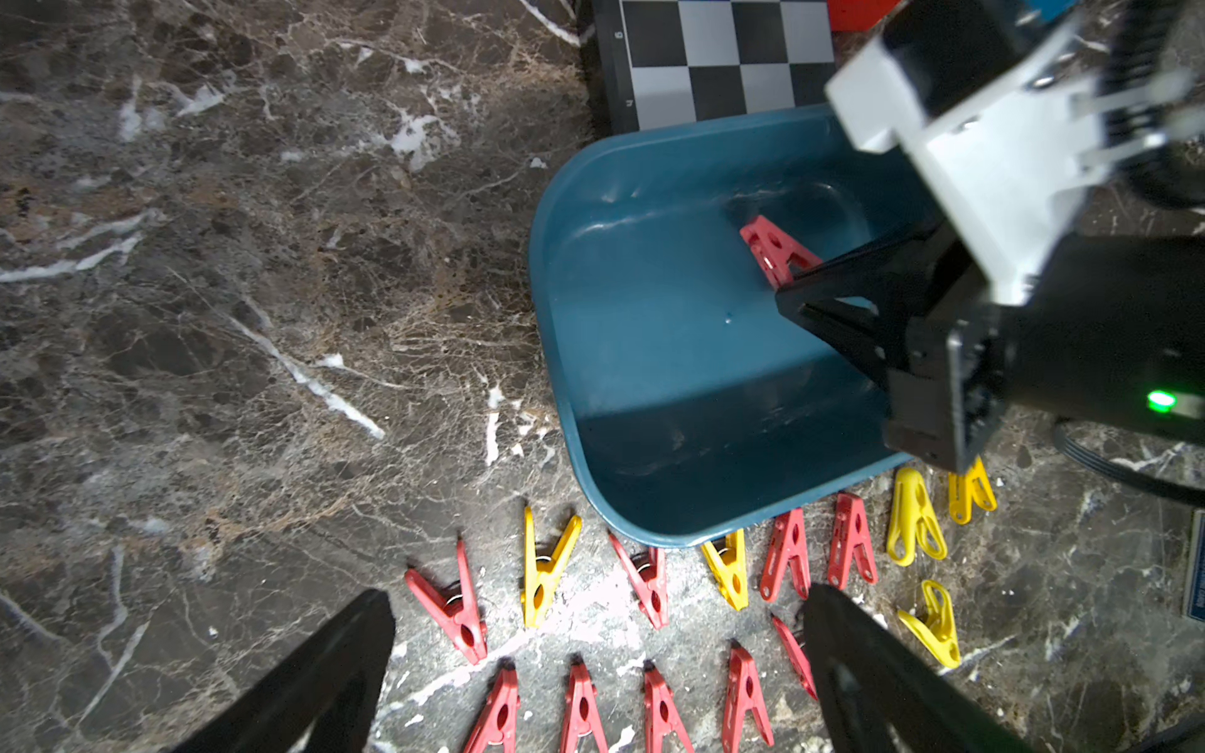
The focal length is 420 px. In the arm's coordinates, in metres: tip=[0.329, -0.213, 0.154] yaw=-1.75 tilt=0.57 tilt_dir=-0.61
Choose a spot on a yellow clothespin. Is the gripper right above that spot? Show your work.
Yellow clothespin: pixel (541, 573)
Where the gripper would land: (525, 476)
Error right in the picture: about 0.008 m
Error up in the picture: about -0.045 m
Picture right, in the arm's axes = (cos(yaw), sin(yaw)) = (cos(-1.75), sin(-1.75)) = (-0.178, -0.984)
Picture up, in the arm's axes = (-sin(yaw), cos(yaw)) = (0.984, -0.178)
Move = error right * picture right + error up * picture up = 0.008 * (-0.178, -0.984) + (-0.045) * (0.984, -0.178) = (-0.046, 0.000) m
New position = tip + move = (0.329, -0.213) + (-0.046, 0.000) = (0.283, -0.213) m
Distance to move = sqrt((-0.046)^2 + 0.000^2) = 0.046 m
Lined up (within 0.02 m)? 0.046 >= 0.02, so no
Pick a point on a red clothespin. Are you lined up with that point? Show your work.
Red clothespin: pixel (458, 618)
Where the gripper would land: (525, 476)
Error right in the picture: about -0.033 m
Error up in the picture: about -0.062 m
Picture right, in the arm's axes = (cos(yaw), sin(yaw)) = (cos(-1.75), sin(-1.75)) = (-0.178, -0.984)
Picture up, in the arm's axes = (-sin(yaw), cos(yaw)) = (0.984, -0.178)
Move = error right * picture right + error up * picture up = -0.033 * (-0.178, -0.984) + (-0.062) * (0.984, -0.178) = (-0.055, 0.044) m
New position = tip + move = (0.329, -0.213) + (-0.055, 0.044) = (0.274, -0.169) m
Distance to move = sqrt((-0.055)^2 + 0.044^2) = 0.070 m
Lined up (within 0.02 m)? 0.070 >= 0.02, so no
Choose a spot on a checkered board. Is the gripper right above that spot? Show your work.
Checkered board: pixel (696, 58)
Where the gripper would land: (525, 476)
Error right in the picture: about 0.085 m
Error up in the picture: about 0.208 m
Picture right, in the arm's axes = (cos(yaw), sin(yaw)) = (cos(-1.75), sin(-1.75)) = (-0.178, -0.984)
Picture up, in the arm's axes = (-sin(yaw), cos(yaw)) = (0.984, -0.178)
Move = error right * picture right + error up * picture up = 0.085 * (-0.178, -0.984) + 0.208 * (0.984, -0.178) = (0.190, -0.121) m
New position = tip + move = (0.329, -0.213) + (0.190, -0.121) = (0.519, -0.334) m
Distance to move = sqrt(0.190^2 + (-0.121)^2) = 0.225 m
Lined up (within 0.02 m)? 0.225 >= 0.02, so no
